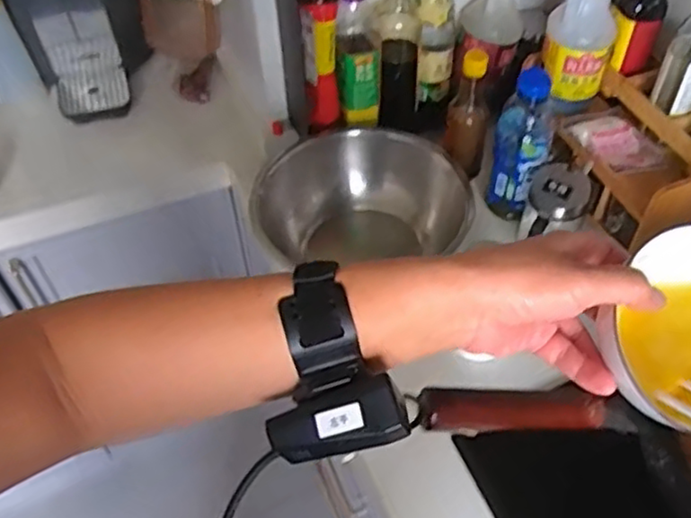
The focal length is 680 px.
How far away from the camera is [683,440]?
60.3cm

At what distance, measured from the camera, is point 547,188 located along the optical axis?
2.565 feet

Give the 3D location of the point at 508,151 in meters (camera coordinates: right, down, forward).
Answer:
(0.208, -0.136, 0.827)

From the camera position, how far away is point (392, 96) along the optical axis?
0.940 meters

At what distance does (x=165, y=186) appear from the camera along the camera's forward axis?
0.987 metres

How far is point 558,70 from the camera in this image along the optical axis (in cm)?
83.1

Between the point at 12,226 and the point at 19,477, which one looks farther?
the point at 12,226

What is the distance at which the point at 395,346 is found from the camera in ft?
1.220

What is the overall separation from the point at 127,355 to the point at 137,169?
690mm

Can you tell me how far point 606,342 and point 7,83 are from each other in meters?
0.942

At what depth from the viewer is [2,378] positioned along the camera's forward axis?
0.325 m

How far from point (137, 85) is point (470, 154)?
20.60 inches

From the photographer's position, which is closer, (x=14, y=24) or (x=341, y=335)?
(x=341, y=335)

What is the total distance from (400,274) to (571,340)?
132 millimetres

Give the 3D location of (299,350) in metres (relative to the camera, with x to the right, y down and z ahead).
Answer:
(-0.021, 0.047, 0.355)

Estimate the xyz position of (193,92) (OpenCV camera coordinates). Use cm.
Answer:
(-22.0, -25.1, 105.3)

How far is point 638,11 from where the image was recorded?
82.3cm

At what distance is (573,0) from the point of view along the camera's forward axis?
776 mm

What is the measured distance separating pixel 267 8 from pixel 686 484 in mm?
707

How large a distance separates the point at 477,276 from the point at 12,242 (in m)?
0.787
